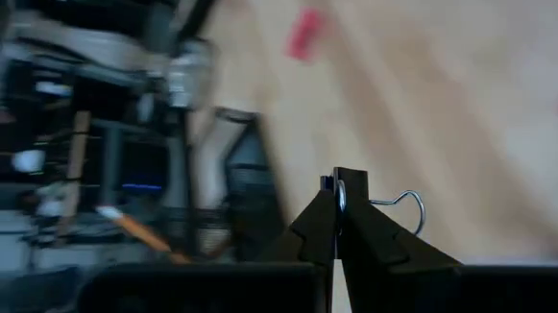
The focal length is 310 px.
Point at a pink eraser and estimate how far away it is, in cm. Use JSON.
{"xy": [308, 24], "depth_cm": 31.6}
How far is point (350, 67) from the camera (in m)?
0.269
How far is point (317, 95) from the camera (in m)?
0.297
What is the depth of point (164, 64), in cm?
50.4
